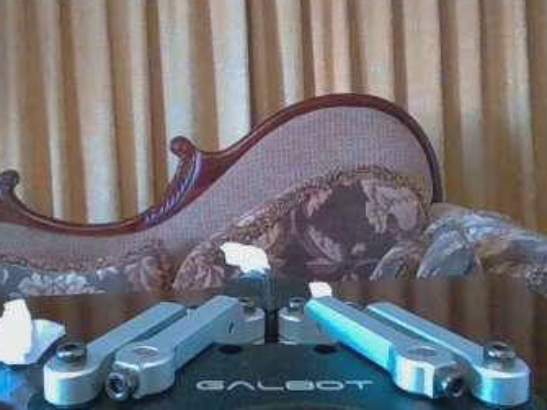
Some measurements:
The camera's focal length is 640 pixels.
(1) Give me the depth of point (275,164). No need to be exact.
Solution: Approx. 2.0 m
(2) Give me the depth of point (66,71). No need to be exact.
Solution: Approx. 2.5 m
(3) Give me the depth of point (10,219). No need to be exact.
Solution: Approx. 2.0 m
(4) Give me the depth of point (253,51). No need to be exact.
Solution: Approx. 2.5 m
